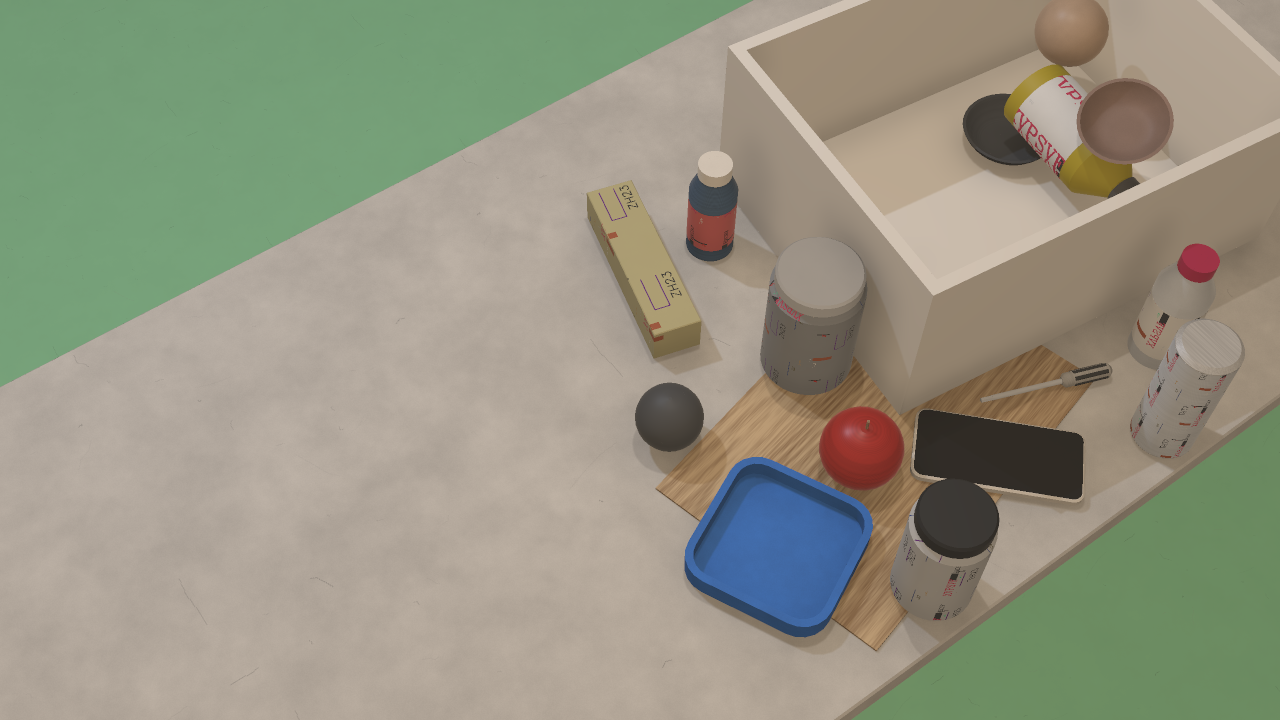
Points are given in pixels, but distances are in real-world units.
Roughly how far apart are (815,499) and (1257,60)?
533mm

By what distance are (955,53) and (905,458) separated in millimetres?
429

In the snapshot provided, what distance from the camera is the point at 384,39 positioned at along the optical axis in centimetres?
248.2

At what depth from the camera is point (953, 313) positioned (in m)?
1.183

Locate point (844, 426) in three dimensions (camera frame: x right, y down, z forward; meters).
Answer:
(0.163, 0.053, 1.206)

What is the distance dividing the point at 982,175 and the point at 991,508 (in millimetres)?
440

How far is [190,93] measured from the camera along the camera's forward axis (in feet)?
7.909

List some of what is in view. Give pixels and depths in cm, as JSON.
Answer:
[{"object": "tray", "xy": [778, 546], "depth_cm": 120.9}, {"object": "jar", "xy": [944, 549], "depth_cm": 108.2}]

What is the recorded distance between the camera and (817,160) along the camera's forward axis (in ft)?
4.013

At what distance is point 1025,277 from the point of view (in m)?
1.201

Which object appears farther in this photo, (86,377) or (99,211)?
(99,211)

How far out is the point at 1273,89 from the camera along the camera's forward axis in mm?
1286

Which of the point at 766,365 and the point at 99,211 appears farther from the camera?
the point at 99,211

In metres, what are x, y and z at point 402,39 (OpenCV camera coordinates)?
(-0.389, -0.525, 2.482)

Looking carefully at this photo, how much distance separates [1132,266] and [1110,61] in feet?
0.883

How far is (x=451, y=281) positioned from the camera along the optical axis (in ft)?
4.462

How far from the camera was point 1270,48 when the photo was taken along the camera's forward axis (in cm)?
153.4

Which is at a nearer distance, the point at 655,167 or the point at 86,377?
the point at 86,377
